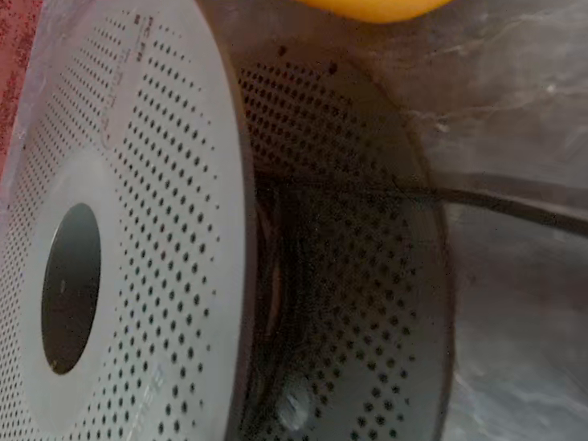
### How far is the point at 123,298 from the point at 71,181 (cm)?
6.3

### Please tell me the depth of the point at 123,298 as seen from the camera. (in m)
0.140

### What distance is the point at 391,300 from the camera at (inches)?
6.4

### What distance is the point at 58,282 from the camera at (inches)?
7.4

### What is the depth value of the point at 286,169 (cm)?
19.9

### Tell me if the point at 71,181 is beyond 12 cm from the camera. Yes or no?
Yes

